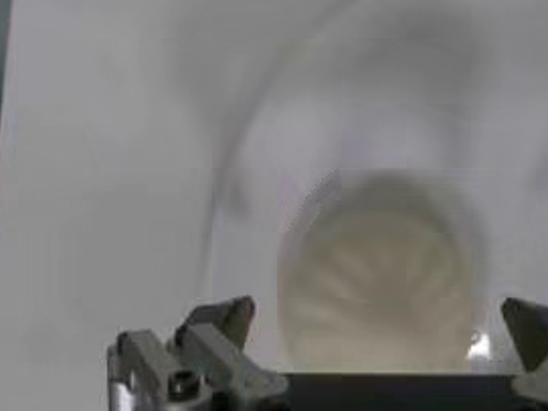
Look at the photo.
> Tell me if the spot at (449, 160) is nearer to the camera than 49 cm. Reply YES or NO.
YES
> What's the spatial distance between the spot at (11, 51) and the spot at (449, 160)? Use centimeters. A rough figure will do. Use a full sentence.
The distance separating the spot at (11, 51) and the spot at (449, 160) is roughly 21 cm.
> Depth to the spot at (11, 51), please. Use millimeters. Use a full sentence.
From the lens, the spot at (11, 51) is about 312 mm away.
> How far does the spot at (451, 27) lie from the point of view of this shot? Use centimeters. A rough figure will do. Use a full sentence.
Seen from the camera, the spot at (451, 27) lies at a depth of 27 cm.
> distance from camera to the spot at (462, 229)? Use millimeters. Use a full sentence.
The z-distance from the camera to the spot at (462, 229) is 288 mm.
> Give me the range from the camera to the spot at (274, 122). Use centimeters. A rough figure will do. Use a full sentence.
The range from the camera to the spot at (274, 122) is 28 cm.
